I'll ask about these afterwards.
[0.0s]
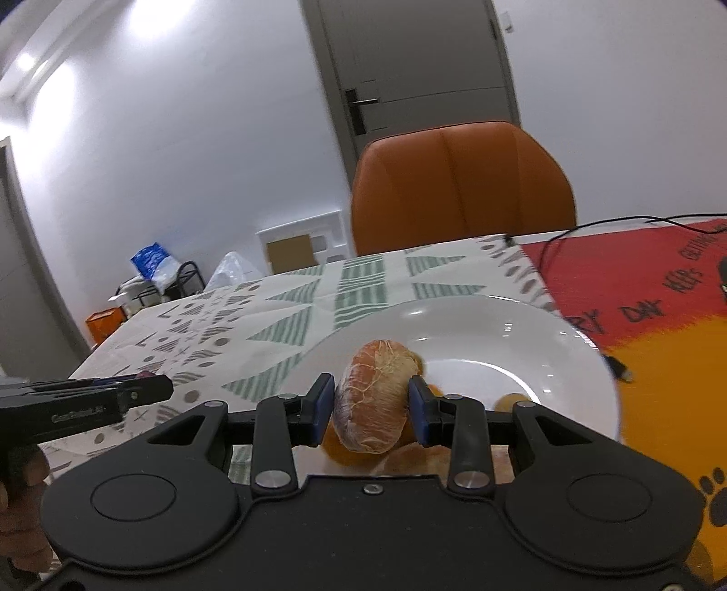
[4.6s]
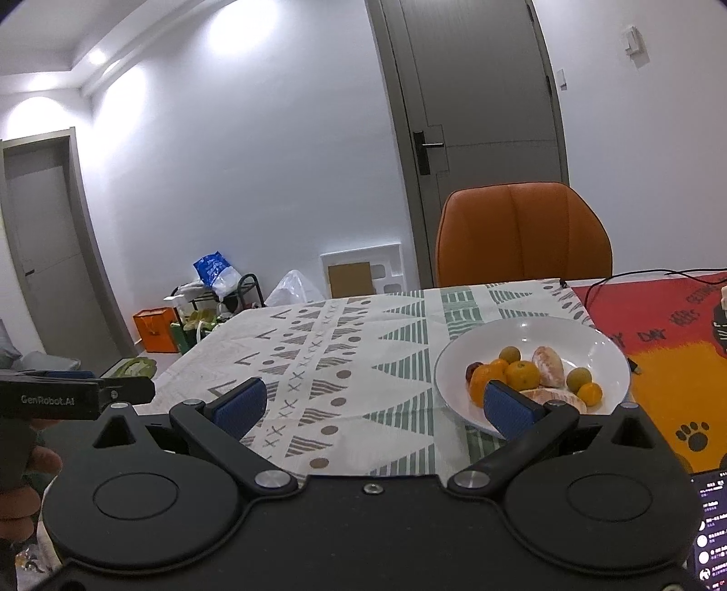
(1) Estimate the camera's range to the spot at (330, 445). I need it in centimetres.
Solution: roughly 31.9 cm
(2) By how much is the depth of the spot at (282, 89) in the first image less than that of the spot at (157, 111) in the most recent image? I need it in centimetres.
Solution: 35.9 cm
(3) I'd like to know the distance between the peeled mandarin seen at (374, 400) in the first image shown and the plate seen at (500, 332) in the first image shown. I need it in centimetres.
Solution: roughly 14.9 cm
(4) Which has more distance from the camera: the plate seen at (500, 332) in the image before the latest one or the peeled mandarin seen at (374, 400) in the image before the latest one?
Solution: the plate
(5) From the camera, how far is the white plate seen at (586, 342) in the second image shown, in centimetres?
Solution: roughly 33.7 cm
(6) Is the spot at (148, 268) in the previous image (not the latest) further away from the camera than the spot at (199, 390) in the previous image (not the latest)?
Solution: yes
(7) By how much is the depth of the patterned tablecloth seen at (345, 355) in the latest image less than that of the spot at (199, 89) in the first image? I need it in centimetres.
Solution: 89.1 cm
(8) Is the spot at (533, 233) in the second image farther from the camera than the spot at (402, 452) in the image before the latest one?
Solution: yes
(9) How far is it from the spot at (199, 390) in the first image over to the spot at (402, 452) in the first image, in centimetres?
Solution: roughly 22.0 cm
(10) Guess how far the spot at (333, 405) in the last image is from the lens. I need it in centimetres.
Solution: roughly 37.9 cm
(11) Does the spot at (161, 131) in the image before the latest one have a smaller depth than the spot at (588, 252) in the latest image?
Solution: no
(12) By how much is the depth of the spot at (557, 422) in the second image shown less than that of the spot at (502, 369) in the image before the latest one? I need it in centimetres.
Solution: 15.0 cm
